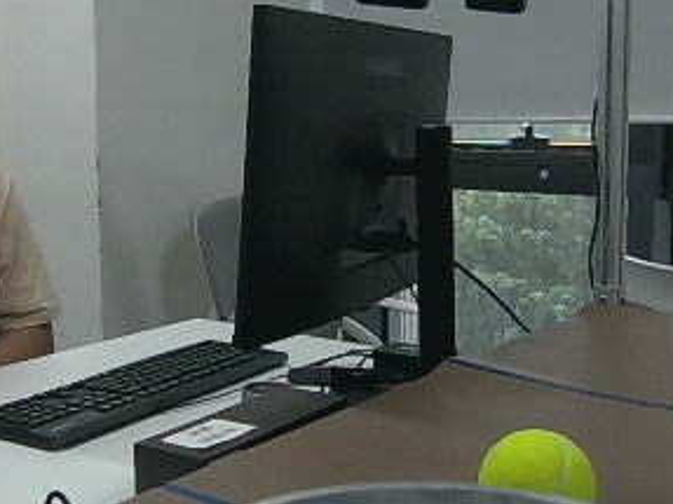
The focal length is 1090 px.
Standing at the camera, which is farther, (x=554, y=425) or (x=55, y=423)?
(x=55, y=423)

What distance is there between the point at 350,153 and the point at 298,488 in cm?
49.0

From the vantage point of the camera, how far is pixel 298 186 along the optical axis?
1.05 m

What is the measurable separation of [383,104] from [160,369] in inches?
18.22

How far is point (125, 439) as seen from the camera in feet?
3.84

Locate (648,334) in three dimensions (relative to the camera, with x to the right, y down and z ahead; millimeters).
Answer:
(342, 90, 1213)

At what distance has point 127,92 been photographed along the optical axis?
2415mm

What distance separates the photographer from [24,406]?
1.23 meters

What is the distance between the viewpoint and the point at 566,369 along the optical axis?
1.06 m

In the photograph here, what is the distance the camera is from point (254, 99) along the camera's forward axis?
97.0cm

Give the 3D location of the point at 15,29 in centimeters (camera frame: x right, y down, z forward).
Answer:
(-73.0, -50.7, 243.6)

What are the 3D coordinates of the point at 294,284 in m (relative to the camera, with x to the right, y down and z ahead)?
(-0.042, 0.032, 1.071)

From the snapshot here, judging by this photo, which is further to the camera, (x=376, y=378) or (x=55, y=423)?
(x=376, y=378)

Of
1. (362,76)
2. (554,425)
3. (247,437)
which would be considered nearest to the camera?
(554,425)

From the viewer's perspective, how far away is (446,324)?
1.20 metres

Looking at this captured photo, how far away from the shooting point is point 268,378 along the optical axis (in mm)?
1423

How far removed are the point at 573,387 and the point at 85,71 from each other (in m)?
1.63

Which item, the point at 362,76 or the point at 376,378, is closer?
the point at 362,76

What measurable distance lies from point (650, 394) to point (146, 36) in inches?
68.93

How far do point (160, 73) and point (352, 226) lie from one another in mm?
1434

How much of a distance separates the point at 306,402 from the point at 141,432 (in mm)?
228

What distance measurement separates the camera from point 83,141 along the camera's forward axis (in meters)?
2.37

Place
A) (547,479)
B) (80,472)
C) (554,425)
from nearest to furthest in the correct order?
1. (547,479)
2. (554,425)
3. (80,472)
